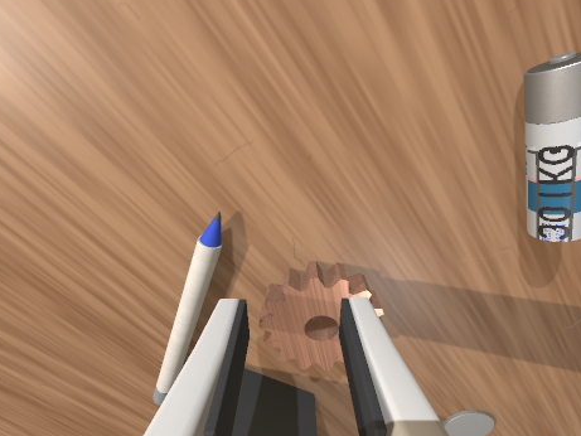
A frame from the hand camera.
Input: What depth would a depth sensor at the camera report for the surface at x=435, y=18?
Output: Maybe 7.0 centimeters.
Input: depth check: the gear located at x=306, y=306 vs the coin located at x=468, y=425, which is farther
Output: I think the coin.
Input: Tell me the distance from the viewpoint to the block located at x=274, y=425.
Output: Maybe 11.0 centimeters.
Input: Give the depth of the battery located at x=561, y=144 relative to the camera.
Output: Maybe 7.0 centimeters.
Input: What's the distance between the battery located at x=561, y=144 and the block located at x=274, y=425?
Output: It comes to 13.6 centimeters.
